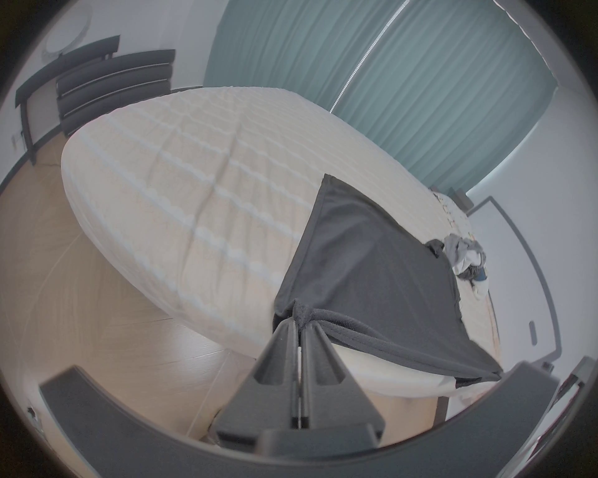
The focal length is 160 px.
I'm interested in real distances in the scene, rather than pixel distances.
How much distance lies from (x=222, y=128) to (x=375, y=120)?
1.538 m

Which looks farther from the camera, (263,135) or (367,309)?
(263,135)

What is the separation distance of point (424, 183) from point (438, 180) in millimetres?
165

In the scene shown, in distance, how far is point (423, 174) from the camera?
1.394 metres

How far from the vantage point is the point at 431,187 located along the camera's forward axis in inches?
56.74

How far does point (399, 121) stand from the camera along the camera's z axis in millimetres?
1141

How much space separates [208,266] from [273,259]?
81 millimetres

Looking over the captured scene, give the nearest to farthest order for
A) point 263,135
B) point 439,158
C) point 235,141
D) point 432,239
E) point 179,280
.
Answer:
point 179,280 → point 235,141 → point 263,135 → point 432,239 → point 439,158

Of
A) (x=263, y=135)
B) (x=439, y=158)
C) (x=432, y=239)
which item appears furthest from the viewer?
(x=439, y=158)

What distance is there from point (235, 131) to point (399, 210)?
564mm

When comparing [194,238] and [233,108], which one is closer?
[194,238]

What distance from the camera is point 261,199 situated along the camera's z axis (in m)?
0.259

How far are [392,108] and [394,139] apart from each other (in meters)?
0.295

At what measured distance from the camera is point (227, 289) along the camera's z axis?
16.9 cm

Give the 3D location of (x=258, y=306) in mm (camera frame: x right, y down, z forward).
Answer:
(-46, 78, 175)

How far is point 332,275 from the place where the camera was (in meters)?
0.224

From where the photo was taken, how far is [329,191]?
0.350 m

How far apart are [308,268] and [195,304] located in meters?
0.151

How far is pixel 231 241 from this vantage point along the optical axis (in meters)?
0.199

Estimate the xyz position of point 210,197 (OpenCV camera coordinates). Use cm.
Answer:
(-12.9, -6.1, 21.5)

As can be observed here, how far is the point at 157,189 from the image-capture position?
181mm

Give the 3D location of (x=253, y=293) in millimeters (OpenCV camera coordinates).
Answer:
(-52, 64, 180)

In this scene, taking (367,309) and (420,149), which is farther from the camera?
(420,149)
